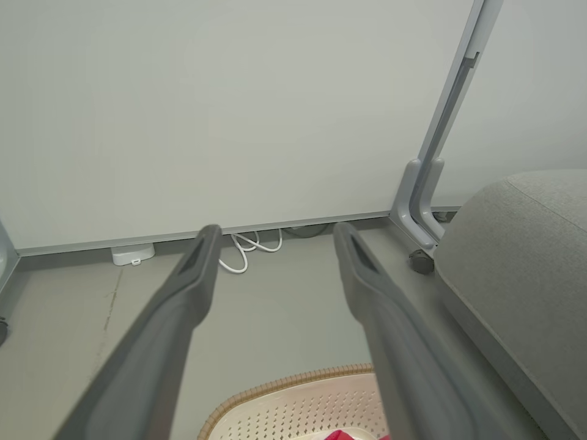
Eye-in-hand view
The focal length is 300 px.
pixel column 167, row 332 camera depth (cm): 7
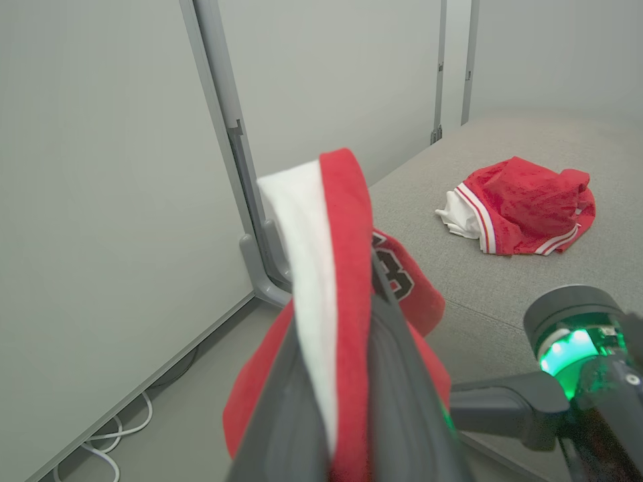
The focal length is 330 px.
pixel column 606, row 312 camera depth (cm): 13
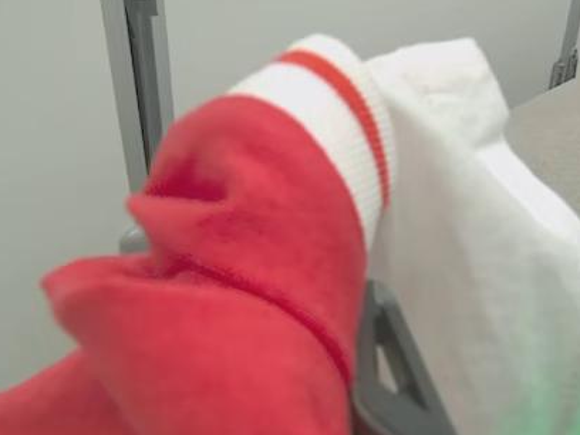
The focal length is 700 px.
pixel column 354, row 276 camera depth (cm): 8
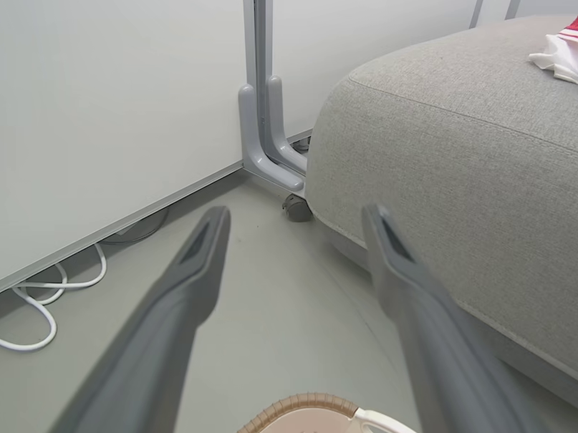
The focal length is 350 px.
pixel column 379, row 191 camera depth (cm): 44
